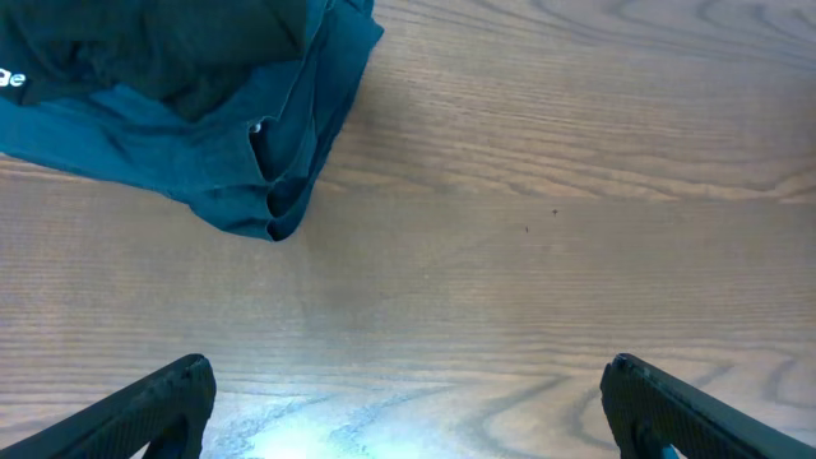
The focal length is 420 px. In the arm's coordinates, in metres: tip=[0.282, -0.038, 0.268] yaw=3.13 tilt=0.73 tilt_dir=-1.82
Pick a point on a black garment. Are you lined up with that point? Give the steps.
Black garment: pixel (180, 49)
Going straight down, the gripper lands at: (338, 345)
Error right in the picture ≈ -0.124 m
Error up in the picture ≈ 0.197 m
Picture right, in the arm's axes = (cos(yaw), sin(yaw)) = (cos(3.13), sin(3.13)) = (-1.000, 0.012)
Picture up, in the arm's axes = (-sin(yaw), cos(yaw)) = (-0.012, -1.000)
Move = error right × picture right + error up × picture up = -0.124 × (-1.000, 0.012) + 0.197 × (-0.012, -1.000) = (0.122, -0.198) m
Target = tip + move = (0.282, -0.038) + (0.122, -0.198) = (0.404, -0.236) m
Distance to move = √(0.122² + (-0.198)²) = 0.233 m
Lined up (within 0.02 m)? 0.233 ≥ 0.02, so no
